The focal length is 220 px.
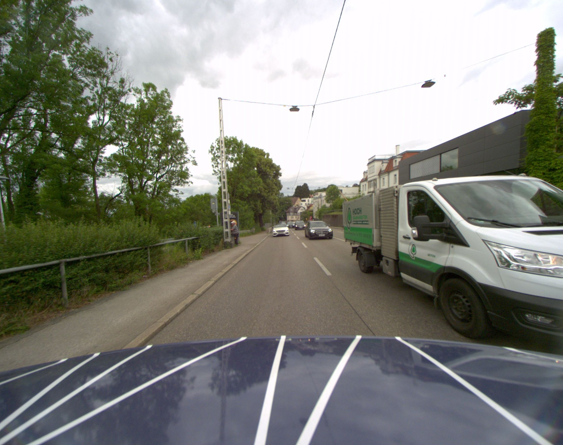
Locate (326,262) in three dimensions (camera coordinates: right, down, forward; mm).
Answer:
(1723, 1541, 8466)

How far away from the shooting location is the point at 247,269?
8.31 metres

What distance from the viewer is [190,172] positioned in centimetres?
3081

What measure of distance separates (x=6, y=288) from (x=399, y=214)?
21.0 ft

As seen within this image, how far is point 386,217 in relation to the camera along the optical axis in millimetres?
4781

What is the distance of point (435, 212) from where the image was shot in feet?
16.3

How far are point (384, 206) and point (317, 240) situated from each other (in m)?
12.7

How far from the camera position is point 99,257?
4817 millimetres

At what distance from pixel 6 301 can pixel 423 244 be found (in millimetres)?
6272

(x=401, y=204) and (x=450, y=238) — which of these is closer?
(x=450, y=238)

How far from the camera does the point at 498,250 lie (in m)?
2.90

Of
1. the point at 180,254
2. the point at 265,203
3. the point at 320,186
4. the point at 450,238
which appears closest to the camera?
the point at 450,238

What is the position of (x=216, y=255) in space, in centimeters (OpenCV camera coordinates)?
(-336, 169, 1154)

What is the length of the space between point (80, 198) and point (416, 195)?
104ft

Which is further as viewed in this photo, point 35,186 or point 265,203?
point 265,203

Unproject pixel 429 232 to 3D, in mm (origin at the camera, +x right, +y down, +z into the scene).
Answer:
(2461, 159, 3668)

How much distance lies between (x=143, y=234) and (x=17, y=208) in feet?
67.2

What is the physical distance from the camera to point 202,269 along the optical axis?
810 centimetres

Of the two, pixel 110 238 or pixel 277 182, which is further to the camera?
pixel 277 182

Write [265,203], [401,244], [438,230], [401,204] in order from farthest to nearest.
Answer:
[265,203], [401,204], [401,244], [438,230]

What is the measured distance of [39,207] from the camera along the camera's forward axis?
1866 centimetres

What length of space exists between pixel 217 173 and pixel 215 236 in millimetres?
21170

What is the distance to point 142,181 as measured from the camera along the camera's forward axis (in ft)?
82.7
